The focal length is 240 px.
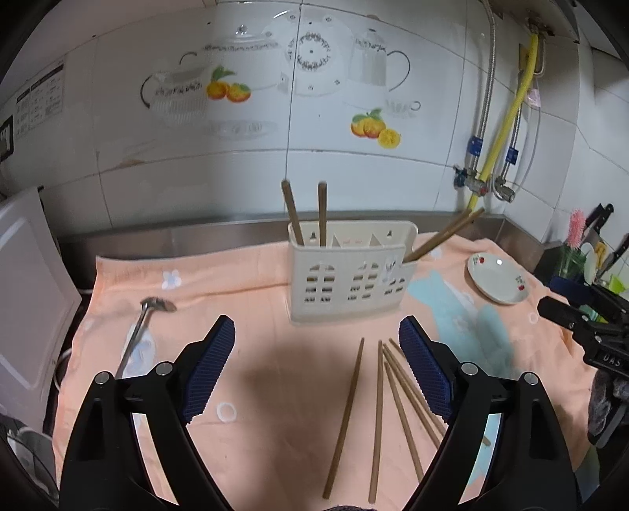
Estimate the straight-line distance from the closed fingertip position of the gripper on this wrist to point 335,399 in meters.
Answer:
0.196

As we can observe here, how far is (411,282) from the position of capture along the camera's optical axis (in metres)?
0.465

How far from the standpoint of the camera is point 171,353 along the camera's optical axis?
0.272 m

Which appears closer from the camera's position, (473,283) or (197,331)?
(197,331)

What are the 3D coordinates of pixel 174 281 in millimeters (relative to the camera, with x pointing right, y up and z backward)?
(-249, -48, -371)

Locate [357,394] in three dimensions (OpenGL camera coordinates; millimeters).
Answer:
(51, -178, -268)

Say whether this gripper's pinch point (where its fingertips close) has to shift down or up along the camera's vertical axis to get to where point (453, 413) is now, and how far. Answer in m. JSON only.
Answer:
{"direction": "down", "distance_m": 0.017}

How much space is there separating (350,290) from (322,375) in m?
0.123

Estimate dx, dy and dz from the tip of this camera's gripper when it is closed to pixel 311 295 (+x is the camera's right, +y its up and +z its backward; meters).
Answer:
(-0.006, -0.020, -0.193)

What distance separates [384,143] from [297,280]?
0.909 ft

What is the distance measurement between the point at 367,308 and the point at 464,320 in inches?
8.11

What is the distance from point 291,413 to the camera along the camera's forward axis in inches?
9.44

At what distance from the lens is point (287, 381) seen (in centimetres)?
27.5

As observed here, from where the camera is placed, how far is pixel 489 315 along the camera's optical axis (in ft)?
1.284

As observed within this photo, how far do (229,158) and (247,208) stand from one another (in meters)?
0.092

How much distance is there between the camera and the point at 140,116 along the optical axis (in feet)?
0.798

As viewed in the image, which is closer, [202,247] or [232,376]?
[232,376]

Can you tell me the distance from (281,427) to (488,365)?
332mm

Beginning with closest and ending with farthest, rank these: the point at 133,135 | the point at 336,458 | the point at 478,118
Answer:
the point at 336,458, the point at 133,135, the point at 478,118

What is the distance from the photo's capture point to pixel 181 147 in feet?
0.970

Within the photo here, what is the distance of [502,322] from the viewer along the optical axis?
0.374 m

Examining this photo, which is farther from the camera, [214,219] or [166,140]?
[214,219]

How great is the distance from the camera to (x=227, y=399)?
24.0 centimetres

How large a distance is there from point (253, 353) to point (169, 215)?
26.2 centimetres

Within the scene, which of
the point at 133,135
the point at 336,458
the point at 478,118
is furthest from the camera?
the point at 478,118

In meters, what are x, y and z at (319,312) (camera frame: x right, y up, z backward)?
(0.003, -0.085, -0.347)

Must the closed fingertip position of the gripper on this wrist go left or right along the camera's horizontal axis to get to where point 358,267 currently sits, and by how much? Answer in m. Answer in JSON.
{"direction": "right", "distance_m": 0.053}
